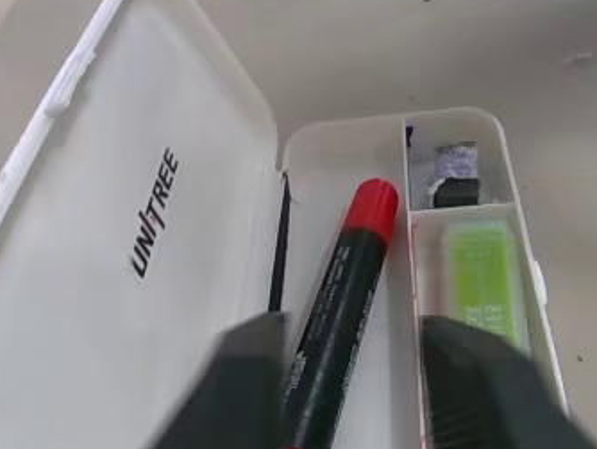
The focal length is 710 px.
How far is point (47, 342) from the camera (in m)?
0.15
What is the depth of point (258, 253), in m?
0.26
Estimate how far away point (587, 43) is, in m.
0.34
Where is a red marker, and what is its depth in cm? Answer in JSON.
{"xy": [335, 321], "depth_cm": 22.4}
